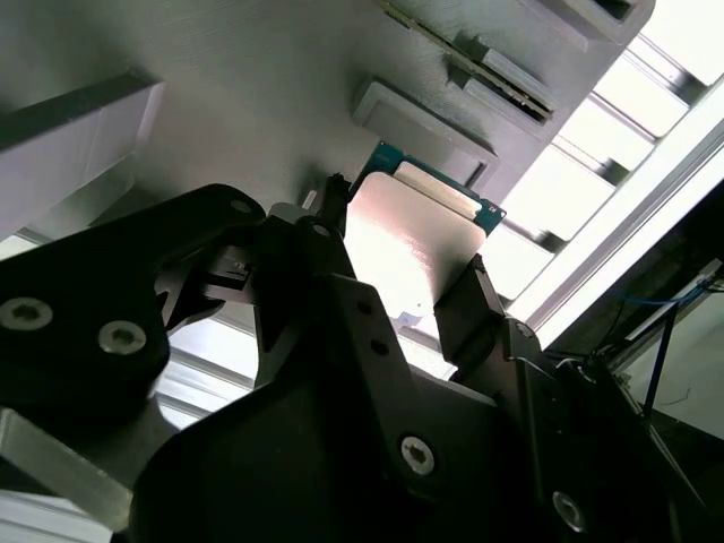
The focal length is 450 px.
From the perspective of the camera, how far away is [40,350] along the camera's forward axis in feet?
0.199

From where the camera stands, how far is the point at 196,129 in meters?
0.177

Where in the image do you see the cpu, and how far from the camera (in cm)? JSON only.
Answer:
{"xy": [410, 226], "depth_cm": 14.3}

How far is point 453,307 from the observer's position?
148 mm

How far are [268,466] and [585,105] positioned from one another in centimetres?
17.9

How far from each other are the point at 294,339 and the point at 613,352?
1.307 meters

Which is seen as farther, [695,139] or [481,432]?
[695,139]

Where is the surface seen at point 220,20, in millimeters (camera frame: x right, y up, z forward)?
(-49, 87, 156)

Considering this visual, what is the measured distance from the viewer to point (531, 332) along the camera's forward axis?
12.8 cm

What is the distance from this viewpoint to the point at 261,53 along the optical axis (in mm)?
162

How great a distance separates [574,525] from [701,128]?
7.23 inches

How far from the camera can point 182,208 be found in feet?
0.336

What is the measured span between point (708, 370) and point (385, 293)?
1409mm

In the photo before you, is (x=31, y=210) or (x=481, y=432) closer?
(x=481, y=432)

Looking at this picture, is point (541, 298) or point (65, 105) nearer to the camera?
point (65, 105)

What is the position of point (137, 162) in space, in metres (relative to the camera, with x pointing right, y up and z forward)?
(-0.092, 0.044, 0.184)

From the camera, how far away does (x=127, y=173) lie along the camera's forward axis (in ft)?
0.614

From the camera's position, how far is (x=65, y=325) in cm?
6.5
